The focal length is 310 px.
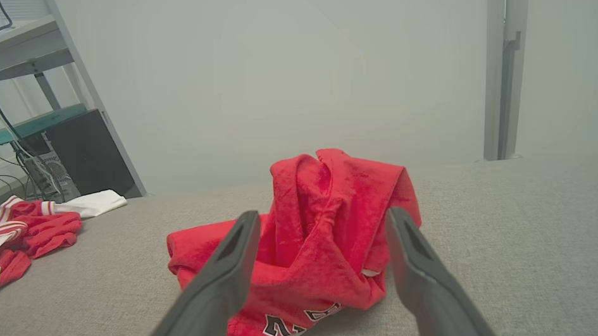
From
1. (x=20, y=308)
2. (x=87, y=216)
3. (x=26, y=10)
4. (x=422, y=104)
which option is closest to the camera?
(x=20, y=308)

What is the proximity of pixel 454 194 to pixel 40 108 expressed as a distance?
3094 mm

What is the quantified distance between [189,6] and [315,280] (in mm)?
704

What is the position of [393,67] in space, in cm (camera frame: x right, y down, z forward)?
(19.4, -20.7, 65.2)

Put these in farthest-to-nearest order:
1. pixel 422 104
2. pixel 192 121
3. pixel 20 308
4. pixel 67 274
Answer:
pixel 192 121 → pixel 422 104 → pixel 67 274 → pixel 20 308

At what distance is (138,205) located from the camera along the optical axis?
55.0cm

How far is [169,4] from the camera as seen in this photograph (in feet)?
2.33

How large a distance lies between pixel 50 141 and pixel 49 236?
1144 millimetres

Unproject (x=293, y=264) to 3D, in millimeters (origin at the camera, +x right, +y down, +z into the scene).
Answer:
(-4, 59, 188)

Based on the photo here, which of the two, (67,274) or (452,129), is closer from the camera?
(67,274)

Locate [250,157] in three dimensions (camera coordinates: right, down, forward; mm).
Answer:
(-124, -26, 823)

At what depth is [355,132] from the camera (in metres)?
0.73

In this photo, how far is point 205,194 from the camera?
519mm

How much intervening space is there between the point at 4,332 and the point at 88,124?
60.78 inches

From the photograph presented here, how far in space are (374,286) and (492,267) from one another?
101mm

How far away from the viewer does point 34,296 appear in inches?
13.70

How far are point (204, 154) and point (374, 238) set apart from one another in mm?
716

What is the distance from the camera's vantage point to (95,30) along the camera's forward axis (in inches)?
30.71

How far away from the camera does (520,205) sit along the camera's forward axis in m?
0.30

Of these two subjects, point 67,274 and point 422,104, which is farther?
point 422,104

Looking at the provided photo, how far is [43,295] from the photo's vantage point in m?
0.34

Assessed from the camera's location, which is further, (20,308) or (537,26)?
(537,26)

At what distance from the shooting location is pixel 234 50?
2.362 ft
